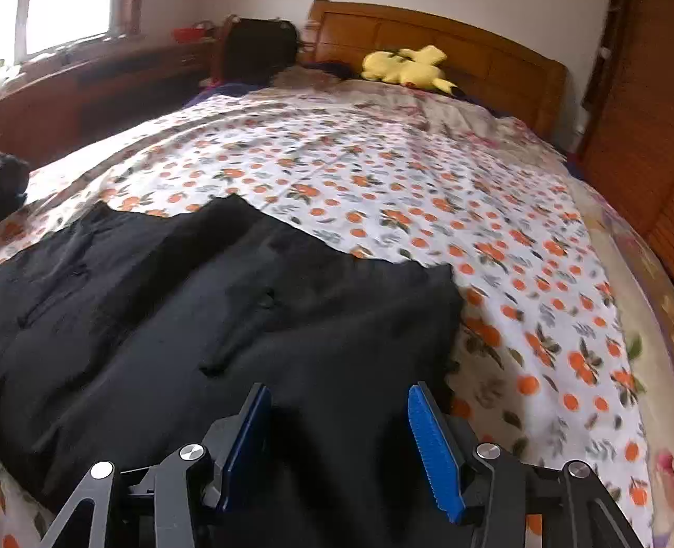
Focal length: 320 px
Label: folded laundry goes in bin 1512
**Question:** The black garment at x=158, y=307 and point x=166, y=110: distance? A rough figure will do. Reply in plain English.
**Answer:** Estimated: 62 in.

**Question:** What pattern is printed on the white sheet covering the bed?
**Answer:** Orange fruits with leaves

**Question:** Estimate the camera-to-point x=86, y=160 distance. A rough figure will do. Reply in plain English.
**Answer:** I'd say 21 in.

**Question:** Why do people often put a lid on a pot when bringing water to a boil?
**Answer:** A lid keeps heat and steam in, so the water boils faster.

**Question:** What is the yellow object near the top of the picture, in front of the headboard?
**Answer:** It is a yellow plush toy.

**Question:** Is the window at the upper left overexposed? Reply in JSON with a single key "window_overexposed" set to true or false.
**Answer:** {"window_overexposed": true}

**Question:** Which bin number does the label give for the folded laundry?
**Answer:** The label says folded laundry goes in bin 1512.

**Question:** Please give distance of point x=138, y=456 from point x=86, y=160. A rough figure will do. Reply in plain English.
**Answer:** I get 28 in.

